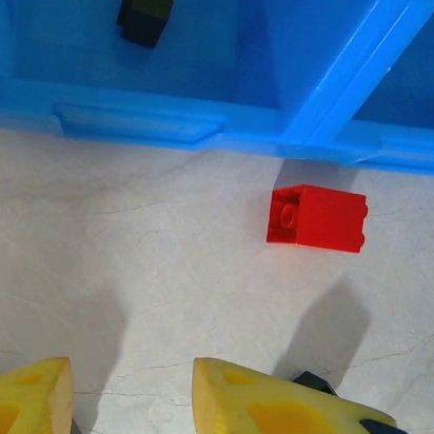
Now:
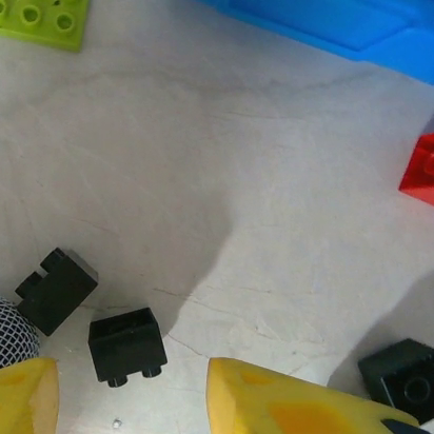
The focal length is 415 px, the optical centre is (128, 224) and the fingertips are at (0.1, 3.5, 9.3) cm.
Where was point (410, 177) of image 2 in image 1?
[273, 229]
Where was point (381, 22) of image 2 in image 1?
[200, 126]
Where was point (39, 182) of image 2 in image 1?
out of view
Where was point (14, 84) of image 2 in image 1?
out of view
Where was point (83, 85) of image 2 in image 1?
out of view
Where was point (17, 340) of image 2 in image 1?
out of view
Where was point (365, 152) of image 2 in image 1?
[229, 216]
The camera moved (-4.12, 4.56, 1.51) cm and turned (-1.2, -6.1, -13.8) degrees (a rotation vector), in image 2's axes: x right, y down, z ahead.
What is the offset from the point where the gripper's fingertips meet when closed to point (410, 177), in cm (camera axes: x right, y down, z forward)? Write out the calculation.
Same point in image 1: (273, 229)
Lens distortion: small
Without the rotation = (273, 229) rotated by (1.2, 6.1, 13.8) degrees = (319, 262)
Parallax in x = 319 - 410 = -91 px
Pixels from centre = 319 - 128 = 191 px
Depth = (focal length * move right - pixels from centre * move ahead) / parallax = (415 * (-4.12) - 191 * 1.51) / (-91) = (-1709.8 - 288.41) / (-91) = -1998.21 / (-91) = 22.0 cm
Right of the camera ~ 15.1 cm
Down from the camera ~ -2.5 cm
From the fingertips = (right, down, depth) - fingertips = (15.1, -2.5, 22.0) - (0.1, 3.5, 9.3) = (15.0, -6.0, 12.7) cm
Between the fingers? no
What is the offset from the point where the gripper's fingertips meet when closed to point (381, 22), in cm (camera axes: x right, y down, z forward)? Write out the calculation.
Same point in image 1: (200, 126)
Lens distortion: small
Without the rotation = (200, 126) rotated by (1.2, 6.1, 13.8) degrees = (270, 140)
Parallax in y = 140 - 22 = 118 px
Pixels from centre = 140 - 224 = -84 px
Depth = (focal length * move down - pixels from centre * move ahead) / parallax = (415 * 4.56 - (-84) * 1.51) / 118 = (1892.4 - (-126.84)) / 118 = 2019.24 / 118 = 17.1 cm
Right of the camera ~ 10.6 cm
Down from the camera ~ -8.4 cm
From the fingertips = (right, down, depth) - fingertips = (10.6, -8.4, 17.1) - (0.1, 3.5, 9.3) = (10.5, -11.9, 7.8) cm
Between the fingers? no
